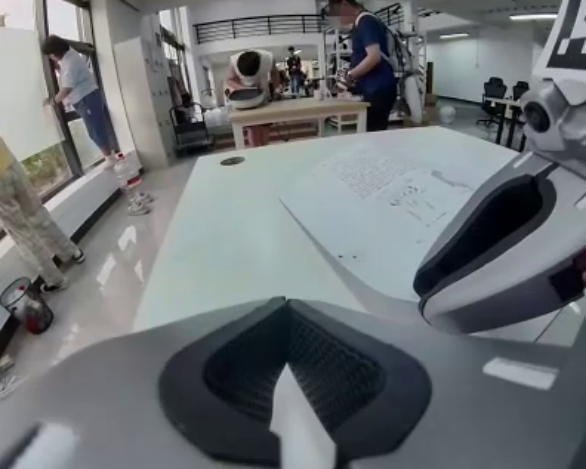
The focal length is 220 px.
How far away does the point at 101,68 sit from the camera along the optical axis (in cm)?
179.3

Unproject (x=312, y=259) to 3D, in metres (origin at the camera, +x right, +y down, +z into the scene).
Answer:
(0.020, 0.025, 0.224)

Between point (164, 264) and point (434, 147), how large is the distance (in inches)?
24.15

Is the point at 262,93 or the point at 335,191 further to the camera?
the point at 262,93

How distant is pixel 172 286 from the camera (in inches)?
7.88

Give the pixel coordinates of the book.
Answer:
(403,194)

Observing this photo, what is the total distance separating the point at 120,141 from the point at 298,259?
138.73 inches

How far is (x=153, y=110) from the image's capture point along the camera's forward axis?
234.1 cm

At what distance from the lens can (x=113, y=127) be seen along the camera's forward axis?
2304mm

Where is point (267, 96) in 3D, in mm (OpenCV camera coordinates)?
(-248, -1342, 1906)

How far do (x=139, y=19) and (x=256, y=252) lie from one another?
4.820m

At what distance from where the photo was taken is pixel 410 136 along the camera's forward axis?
568 mm

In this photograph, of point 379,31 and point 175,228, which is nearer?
point 175,228

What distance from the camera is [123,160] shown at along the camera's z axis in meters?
1.875

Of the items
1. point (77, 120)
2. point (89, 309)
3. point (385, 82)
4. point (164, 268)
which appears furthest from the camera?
point (77, 120)

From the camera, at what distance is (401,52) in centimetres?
122.3

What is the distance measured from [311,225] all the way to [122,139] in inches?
137.18

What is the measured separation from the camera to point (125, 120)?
229.8 centimetres
